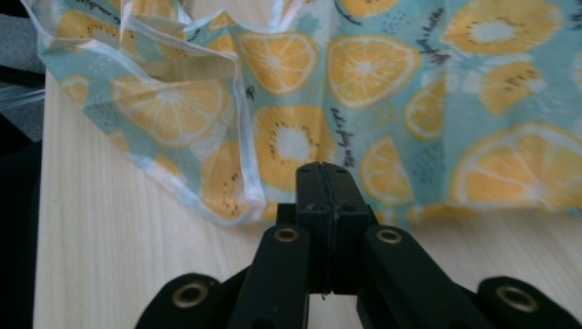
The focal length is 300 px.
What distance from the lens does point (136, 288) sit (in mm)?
133

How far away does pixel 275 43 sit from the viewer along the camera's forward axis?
0.167 meters

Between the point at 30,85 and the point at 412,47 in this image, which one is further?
the point at 30,85

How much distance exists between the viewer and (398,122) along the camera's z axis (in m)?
0.145

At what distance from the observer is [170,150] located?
148 millimetres

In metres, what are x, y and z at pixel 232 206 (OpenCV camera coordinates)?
(-0.025, 0.018, 0.129)

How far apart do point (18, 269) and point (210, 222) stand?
158 millimetres

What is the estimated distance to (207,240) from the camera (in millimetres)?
140

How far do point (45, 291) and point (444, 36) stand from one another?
0.231 metres

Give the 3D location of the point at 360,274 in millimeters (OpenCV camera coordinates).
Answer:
(18, 29, 77)

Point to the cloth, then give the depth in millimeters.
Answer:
(385, 70), 154 millimeters

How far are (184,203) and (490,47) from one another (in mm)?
170

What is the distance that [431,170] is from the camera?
136 mm

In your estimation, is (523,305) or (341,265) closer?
(523,305)

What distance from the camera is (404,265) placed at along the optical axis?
61 millimetres

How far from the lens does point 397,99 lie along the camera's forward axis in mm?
147

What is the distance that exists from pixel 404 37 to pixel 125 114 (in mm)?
153

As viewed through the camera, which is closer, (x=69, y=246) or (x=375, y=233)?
(x=375, y=233)
